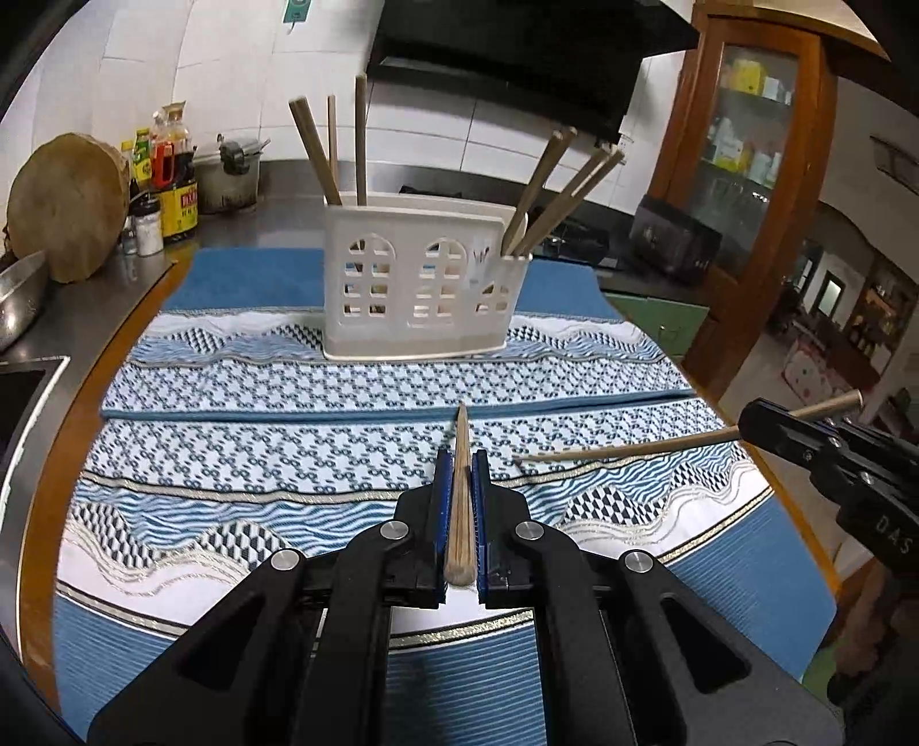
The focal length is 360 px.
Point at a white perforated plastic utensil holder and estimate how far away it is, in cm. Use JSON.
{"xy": [419, 280], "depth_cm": 29.0}
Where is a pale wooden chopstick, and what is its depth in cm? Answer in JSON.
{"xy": [560, 141], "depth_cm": 19.5}
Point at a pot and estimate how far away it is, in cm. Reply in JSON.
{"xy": [224, 164], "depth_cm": 58.1}
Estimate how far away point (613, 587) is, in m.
0.063
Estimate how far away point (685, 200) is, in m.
1.141
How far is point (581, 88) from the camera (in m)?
0.847
